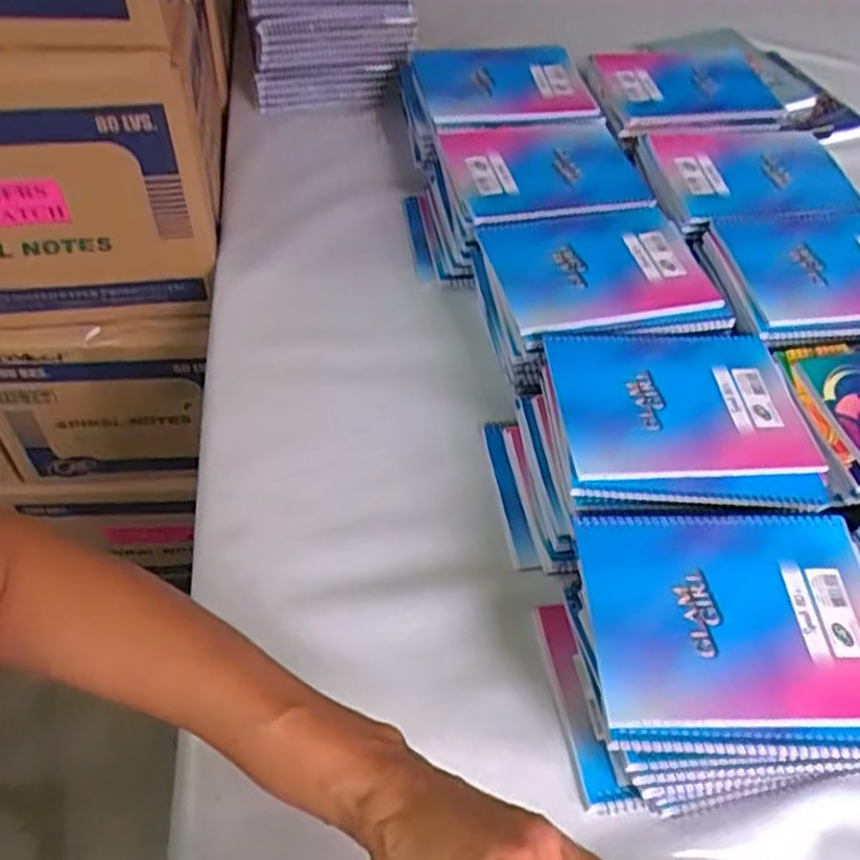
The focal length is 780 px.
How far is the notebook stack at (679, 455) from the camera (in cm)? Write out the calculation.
Edges: (485, 452), (822, 452)
Real size ≈ 28.5 cm
Size in pixels = 822 − 485 = 337 px
Distance = focal length × real size ÷ size in pixels = 780 × 28.5 ÷ 337 = 66.0 cm
